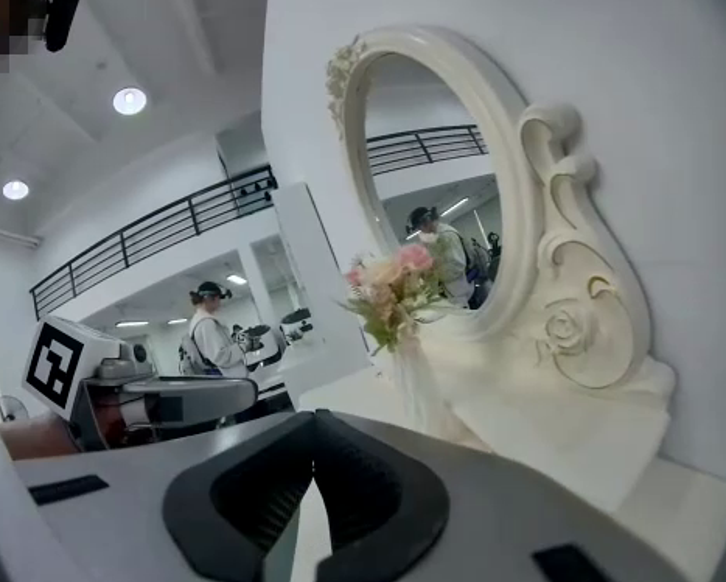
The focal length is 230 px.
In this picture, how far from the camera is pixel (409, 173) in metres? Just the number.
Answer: 3.7
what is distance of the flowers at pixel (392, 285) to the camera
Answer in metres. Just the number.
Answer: 0.3
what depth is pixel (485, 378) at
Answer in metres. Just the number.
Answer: 0.4
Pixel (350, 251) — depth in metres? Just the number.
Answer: 1.1
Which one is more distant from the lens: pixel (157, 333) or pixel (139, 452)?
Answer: pixel (157, 333)
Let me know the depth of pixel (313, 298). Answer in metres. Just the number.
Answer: 1.4
